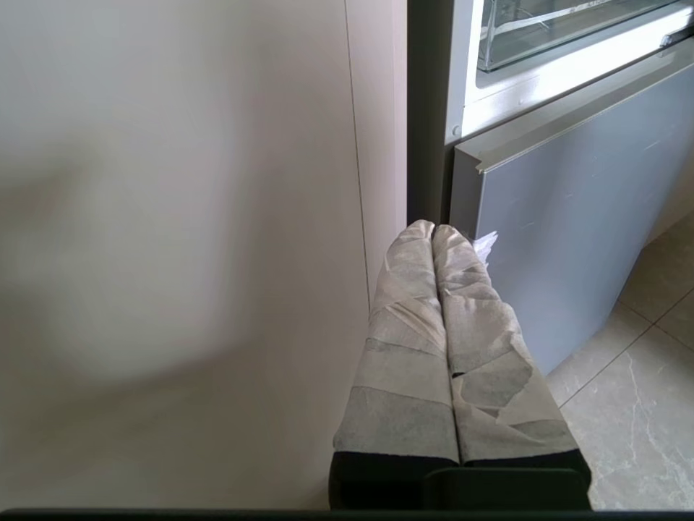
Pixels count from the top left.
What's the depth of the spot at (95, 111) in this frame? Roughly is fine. 0.33 m
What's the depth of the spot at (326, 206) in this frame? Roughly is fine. 0.51 m
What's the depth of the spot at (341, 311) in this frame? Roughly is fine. 0.63 m
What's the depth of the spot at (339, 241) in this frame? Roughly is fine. 0.55 m
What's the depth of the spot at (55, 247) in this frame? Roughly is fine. 0.37 m
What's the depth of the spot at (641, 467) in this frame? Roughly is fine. 1.00 m
